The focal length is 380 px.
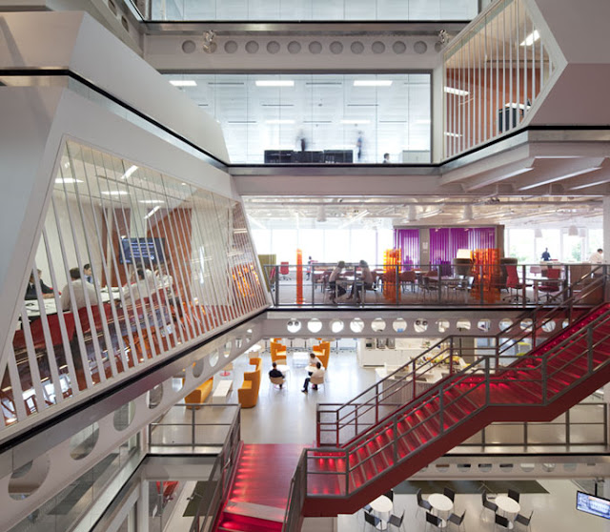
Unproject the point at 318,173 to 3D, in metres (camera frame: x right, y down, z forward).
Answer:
(0.35, -2.35, 9.63)

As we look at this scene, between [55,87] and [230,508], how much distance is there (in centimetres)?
777

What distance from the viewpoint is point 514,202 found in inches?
471

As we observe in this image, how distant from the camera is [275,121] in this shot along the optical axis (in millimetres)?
10406

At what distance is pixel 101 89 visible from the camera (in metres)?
4.23

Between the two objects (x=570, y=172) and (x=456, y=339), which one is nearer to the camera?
(x=570, y=172)

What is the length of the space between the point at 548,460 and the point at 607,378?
337 centimetres

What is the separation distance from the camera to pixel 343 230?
22828 millimetres

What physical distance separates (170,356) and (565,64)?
6581 millimetres

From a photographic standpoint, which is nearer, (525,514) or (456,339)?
(525,514)

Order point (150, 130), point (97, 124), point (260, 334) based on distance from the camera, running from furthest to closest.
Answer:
point (260, 334)
point (150, 130)
point (97, 124)

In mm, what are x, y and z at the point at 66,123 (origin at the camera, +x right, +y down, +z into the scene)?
(-2307, -1377, 3646)

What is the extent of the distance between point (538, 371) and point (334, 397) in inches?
297

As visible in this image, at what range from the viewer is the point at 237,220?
916 cm

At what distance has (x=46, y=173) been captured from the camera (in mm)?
3371

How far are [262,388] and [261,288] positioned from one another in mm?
6797

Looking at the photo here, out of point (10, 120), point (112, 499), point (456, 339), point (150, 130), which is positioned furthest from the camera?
point (456, 339)

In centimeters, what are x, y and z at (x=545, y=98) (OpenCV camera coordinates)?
(356, -247, 558)

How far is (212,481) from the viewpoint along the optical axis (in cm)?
679

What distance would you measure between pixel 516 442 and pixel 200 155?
9531 millimetres

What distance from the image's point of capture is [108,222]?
4.40m

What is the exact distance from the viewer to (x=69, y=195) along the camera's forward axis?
379cm
